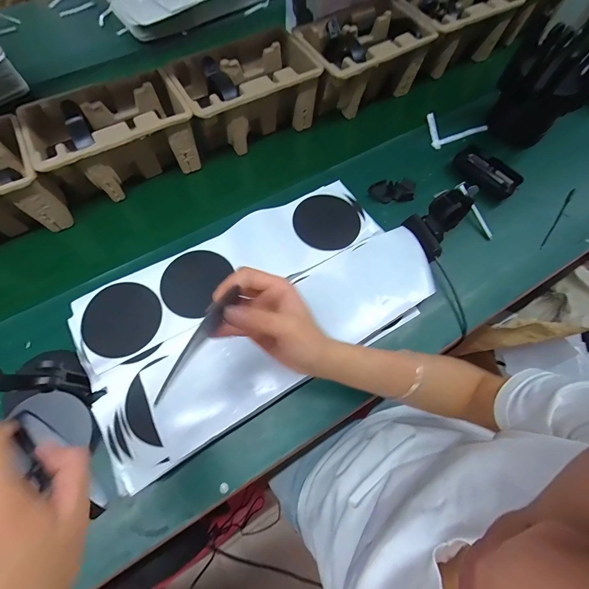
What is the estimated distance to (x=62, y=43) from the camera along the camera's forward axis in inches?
29.02

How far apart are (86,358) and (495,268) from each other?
1.986 ft

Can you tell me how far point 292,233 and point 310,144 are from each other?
0.295m

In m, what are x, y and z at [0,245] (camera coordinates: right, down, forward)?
(-0.491, -0.082, 0.516)

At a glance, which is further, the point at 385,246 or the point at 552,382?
the point at 385,246

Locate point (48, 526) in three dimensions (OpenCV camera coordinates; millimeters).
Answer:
(-136, 129, 171)

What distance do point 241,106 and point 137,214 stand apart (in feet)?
0.956

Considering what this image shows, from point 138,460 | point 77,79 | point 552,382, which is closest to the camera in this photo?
point 552,382

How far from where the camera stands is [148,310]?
1.264 feet

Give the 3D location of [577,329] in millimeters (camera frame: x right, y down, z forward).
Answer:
(621, 77, 677)

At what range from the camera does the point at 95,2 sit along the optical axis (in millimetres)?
797

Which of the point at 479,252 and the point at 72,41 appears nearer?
the point at 479,252

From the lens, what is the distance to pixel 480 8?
600mm

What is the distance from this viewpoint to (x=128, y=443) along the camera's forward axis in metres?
0.329

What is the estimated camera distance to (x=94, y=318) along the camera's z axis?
0.381 meters

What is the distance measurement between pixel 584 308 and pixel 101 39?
131.5 cm

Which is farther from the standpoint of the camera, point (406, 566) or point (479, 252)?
point (479, 252)

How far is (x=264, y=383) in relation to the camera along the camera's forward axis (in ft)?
1.184

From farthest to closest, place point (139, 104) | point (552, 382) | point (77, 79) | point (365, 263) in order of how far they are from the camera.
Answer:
point (77, 79) → point (139, 104) → point (365, 263) → point (552, 382)

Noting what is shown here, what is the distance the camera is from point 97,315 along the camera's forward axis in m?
0.383

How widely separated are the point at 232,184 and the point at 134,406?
43.6 centimetres

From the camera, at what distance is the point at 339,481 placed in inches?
17.06

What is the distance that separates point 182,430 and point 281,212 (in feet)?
0.988
